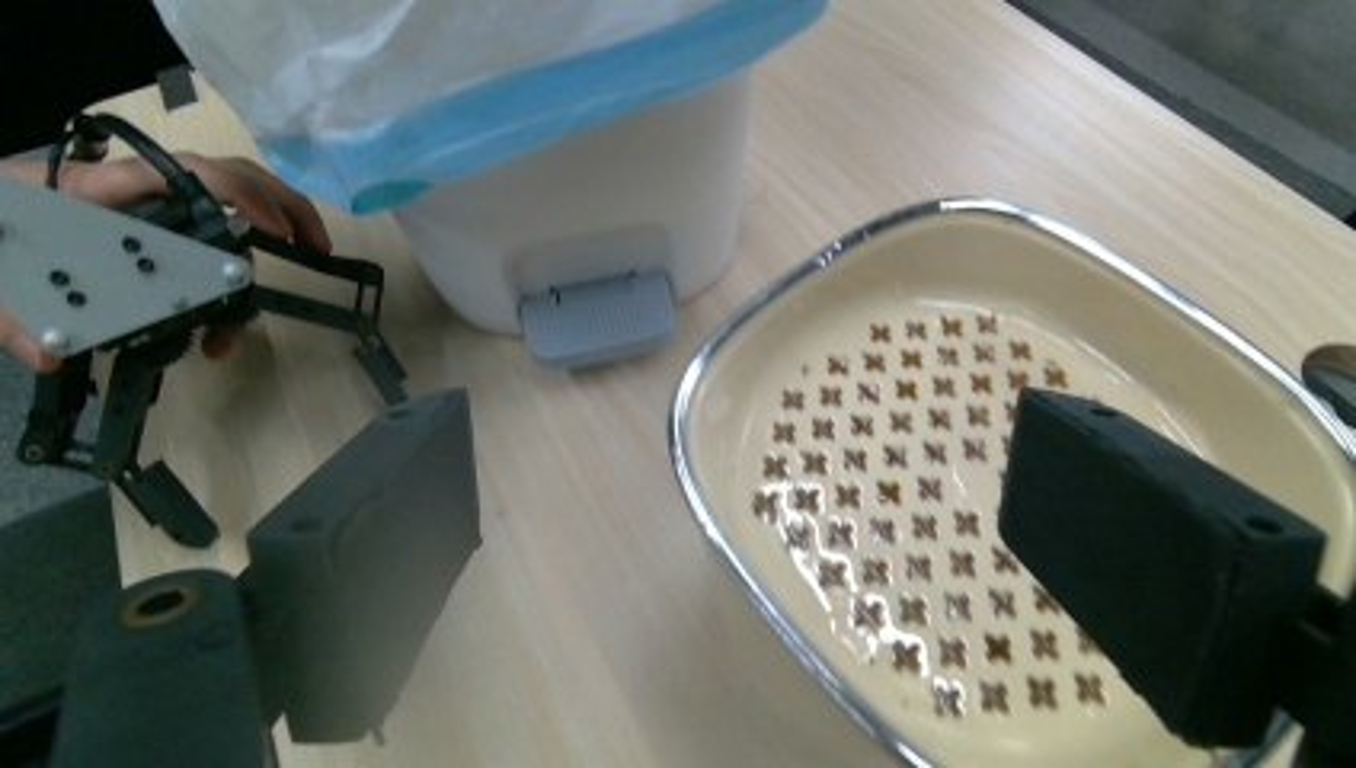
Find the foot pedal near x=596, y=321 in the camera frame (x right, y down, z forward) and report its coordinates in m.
(-0.036, -0.027, 0.313)
